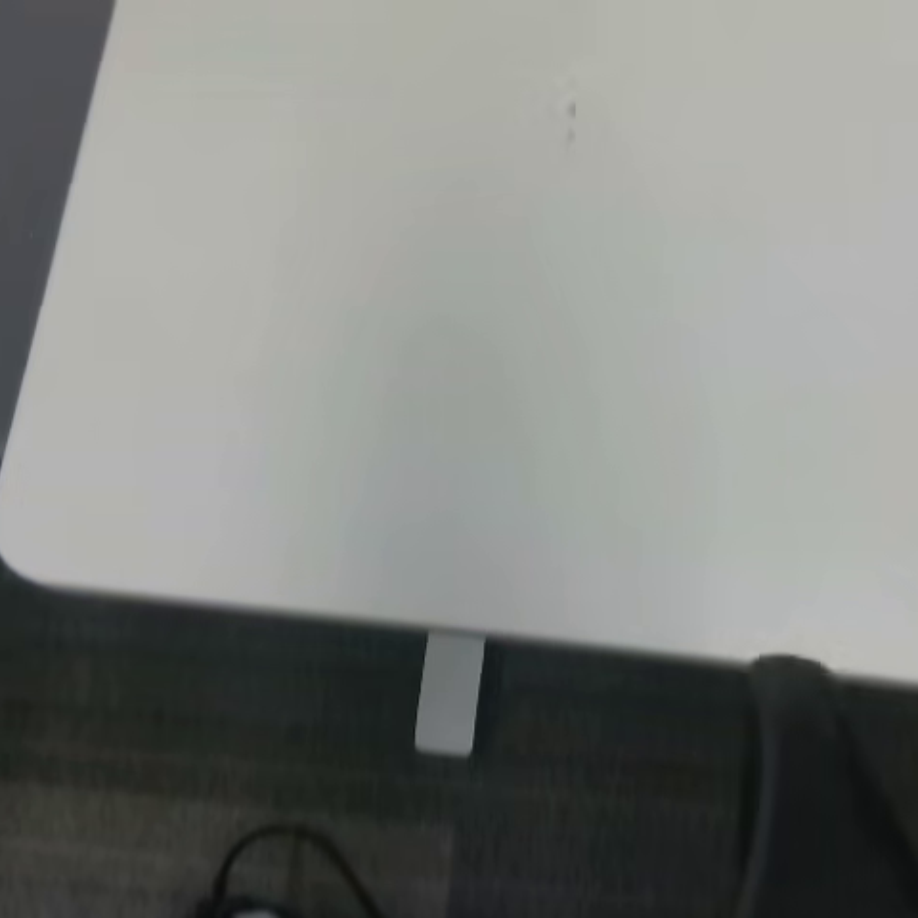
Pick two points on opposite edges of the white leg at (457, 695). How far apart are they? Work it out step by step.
True span ≈ 5.6 cm
Edges: (422, 691), (477, 698)
Apparent span = √((477 − 422)² + (698 − 691)²) = 55 px
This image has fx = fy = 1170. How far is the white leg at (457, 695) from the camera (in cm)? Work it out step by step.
Distance = focal length × true span ÷ apparent span = 1170 × 5.6 ÷ 55 = 119.1 cm
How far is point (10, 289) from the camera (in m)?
1.007
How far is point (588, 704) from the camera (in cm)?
120.0
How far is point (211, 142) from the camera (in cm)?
52.9
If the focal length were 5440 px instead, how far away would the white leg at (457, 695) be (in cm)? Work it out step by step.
Distance = focal length × true span ÷ apparent span = 5440 × 5.6 ÷ 55 = 553.9 cm
